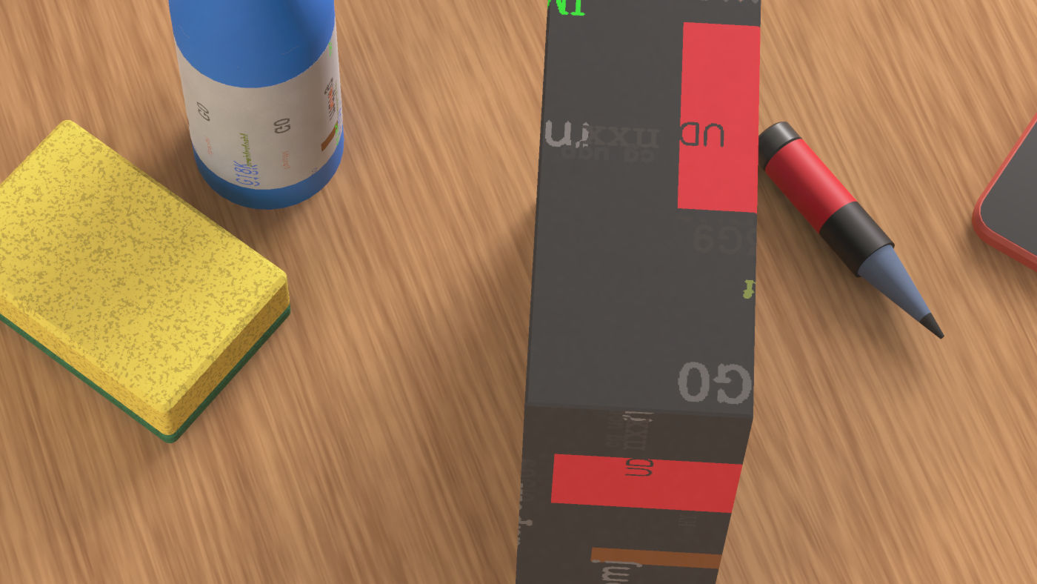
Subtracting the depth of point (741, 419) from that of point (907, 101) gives 10 inches.
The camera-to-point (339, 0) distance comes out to 41 inches.
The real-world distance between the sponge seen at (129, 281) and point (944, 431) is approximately 11 inches.
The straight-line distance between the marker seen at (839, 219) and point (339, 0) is 8 inches.
